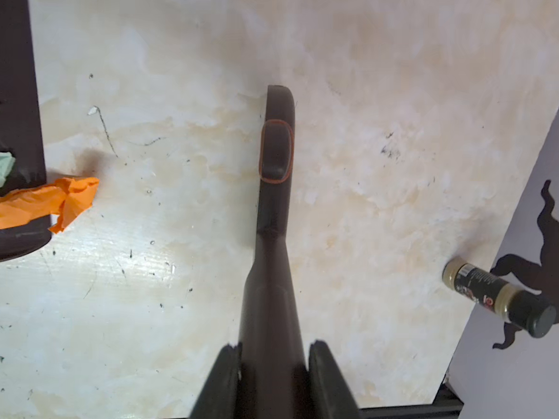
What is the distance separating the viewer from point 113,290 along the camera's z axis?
0.254 m

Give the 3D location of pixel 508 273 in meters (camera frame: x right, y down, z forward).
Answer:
(0.361, 0.092, 0.523)

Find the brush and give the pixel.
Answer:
[275,203]

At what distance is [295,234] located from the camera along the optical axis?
31.0 centimetres

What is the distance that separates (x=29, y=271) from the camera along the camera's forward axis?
225mm

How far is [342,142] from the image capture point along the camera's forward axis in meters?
0.301

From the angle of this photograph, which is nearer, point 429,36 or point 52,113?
point 52,113

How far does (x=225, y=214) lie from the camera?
27.3 cm

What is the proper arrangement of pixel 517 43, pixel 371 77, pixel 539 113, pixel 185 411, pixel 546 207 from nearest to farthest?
pixel 371 77
pixel 185 411
pixel 517 43
pixel 539 113
pixel 546 207

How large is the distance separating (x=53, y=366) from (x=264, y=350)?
0.814ft

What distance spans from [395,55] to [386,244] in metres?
0.188

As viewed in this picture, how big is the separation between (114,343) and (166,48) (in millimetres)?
221

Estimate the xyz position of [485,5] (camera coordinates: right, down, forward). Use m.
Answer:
(0.219, -0.204, 0.326)

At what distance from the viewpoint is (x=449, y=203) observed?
0.395 meters

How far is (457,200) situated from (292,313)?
0.365m

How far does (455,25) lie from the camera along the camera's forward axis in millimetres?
317

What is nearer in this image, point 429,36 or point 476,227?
point 429,36

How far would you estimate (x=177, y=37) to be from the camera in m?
0.216
